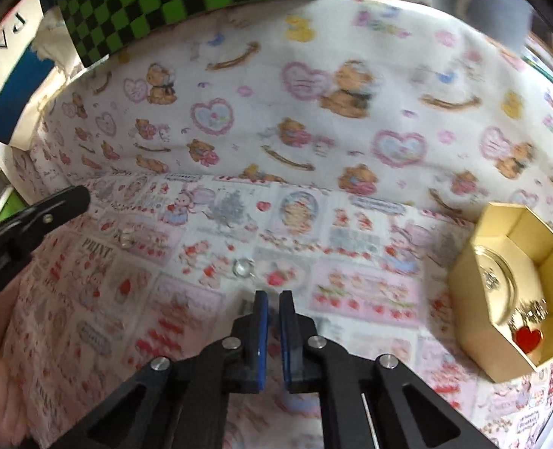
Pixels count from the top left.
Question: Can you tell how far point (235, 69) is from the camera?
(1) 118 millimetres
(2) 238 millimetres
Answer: (1) 118 millimetres

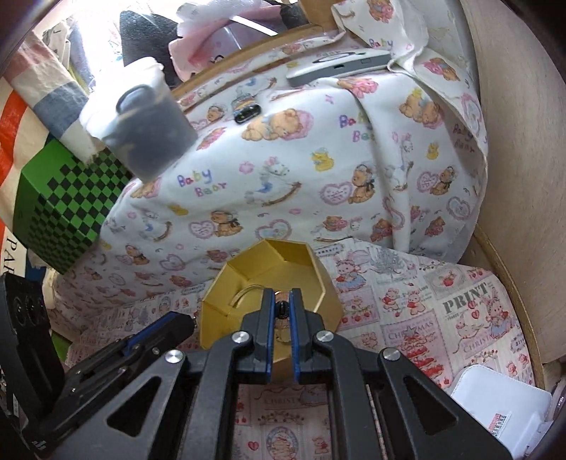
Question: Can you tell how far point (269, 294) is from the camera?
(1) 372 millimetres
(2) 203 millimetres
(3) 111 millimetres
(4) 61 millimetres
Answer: (3) 111 millimetres

